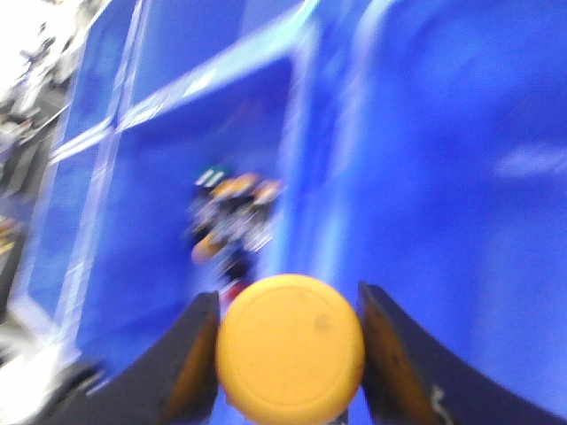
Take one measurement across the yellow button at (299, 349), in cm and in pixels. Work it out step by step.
Real size ~ 3.2 cm
Edges: (217, 349), (363, 349)
Size in pixels = 363 - 217 = 146 px
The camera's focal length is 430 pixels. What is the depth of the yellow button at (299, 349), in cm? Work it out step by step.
Depth = focal length * real size / size in pixels = 430 * 3.2 / 146 = 9.4 cm
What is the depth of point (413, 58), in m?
0.256
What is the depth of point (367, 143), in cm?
23.6
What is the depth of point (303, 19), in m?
0.293
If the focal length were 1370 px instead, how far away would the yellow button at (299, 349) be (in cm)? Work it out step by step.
Depth = focal length * real size / size in pixels = 1370 * 3.2 / 146 = 30.0 cm
